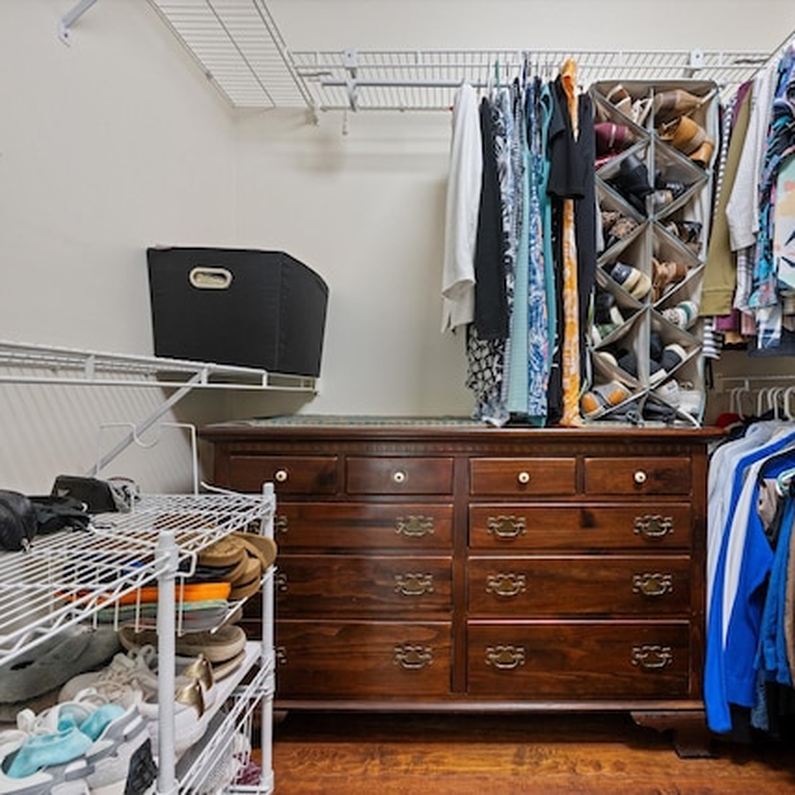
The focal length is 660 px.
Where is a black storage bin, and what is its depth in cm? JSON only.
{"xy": [237, 308], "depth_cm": 164.7}
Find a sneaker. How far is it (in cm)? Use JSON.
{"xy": [144, 674], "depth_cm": 112.9}
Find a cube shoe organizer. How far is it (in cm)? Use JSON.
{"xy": [650, 248], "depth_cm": 180.5}
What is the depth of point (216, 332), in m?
1.65
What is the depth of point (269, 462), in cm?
165.9
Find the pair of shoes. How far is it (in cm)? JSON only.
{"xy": [41, 673], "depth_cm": 113.0}
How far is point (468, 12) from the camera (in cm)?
219.9
